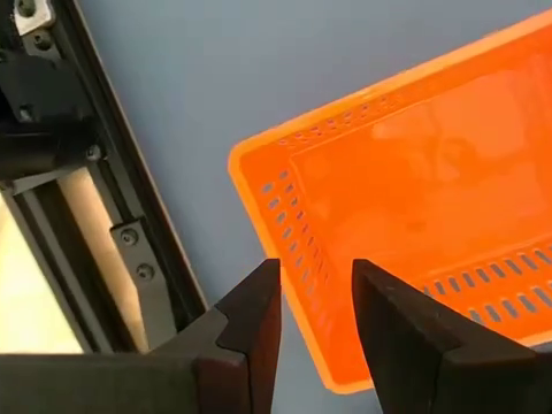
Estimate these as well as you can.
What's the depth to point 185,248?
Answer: 22 cm
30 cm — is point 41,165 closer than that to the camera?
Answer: yes
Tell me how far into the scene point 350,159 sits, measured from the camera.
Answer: 19 cm
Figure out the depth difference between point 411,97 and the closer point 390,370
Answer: 9 cm
